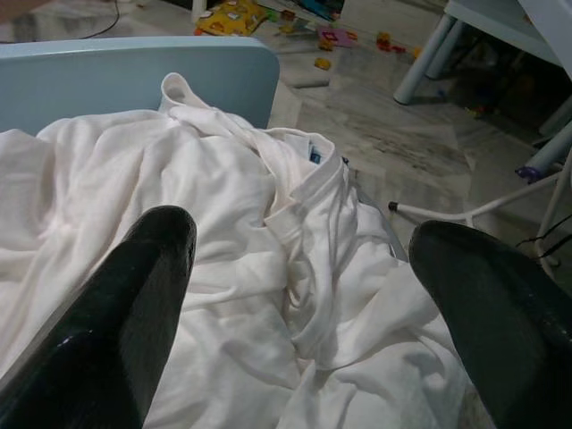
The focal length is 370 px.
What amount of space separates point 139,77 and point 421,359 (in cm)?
32.3

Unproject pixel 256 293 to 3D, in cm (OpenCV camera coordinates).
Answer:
(-1.7, 4.3, 20.2)

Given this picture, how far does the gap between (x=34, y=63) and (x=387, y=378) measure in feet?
1.123

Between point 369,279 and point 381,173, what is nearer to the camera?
point 369,279

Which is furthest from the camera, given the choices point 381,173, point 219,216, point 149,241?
point 381,173

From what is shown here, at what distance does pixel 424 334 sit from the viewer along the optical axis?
0.214 meters

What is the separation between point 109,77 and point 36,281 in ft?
0.694

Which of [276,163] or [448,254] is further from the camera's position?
[276,163]

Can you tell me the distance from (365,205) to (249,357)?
153 millimetres

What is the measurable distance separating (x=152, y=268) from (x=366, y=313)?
0.180 metres

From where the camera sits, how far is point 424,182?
4.009 ft

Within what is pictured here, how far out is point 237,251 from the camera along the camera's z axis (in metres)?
0.210

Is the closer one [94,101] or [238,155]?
[238,155]

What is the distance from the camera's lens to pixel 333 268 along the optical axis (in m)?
0.236

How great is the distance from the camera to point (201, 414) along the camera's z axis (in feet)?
0.562

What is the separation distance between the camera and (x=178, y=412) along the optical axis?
171mm

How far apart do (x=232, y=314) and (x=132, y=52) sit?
257 mm

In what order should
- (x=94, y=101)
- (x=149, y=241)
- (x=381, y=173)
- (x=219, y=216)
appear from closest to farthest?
(x=149, y=241) → (x=219, y=216) → (x=94, y=101) → (x=381, y=173)

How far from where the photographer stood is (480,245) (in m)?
0.077

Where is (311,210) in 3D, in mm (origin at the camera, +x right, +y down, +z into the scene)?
(15, -4, 241)

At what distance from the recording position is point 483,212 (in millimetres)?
940

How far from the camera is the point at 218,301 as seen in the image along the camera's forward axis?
192mm

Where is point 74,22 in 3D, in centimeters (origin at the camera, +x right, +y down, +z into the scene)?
(-77.9, -70.8, 132.5)
